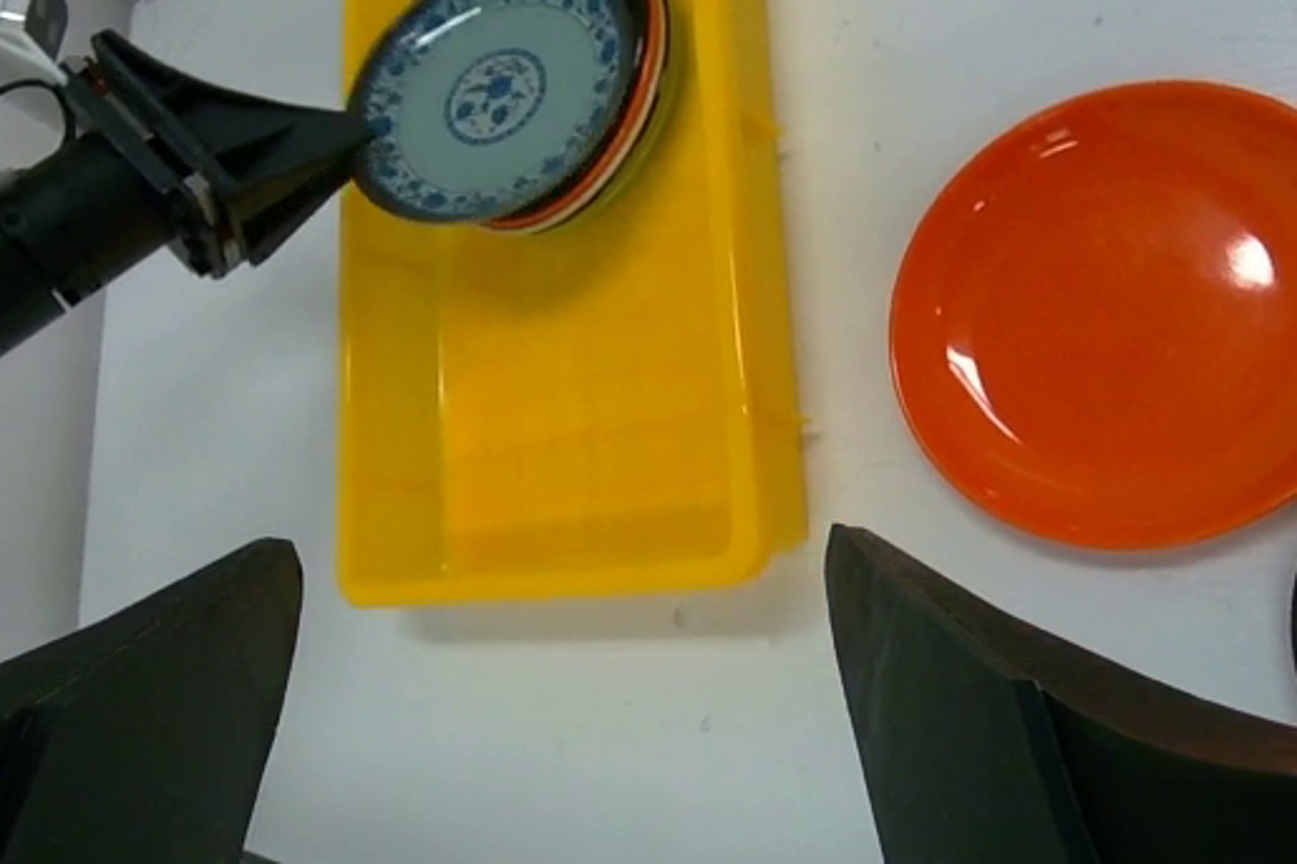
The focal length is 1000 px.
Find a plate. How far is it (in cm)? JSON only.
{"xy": [1142, 331], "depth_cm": 31.7}
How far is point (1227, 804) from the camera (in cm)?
5.4
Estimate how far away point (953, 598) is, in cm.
11.0
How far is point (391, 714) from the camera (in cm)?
54.8
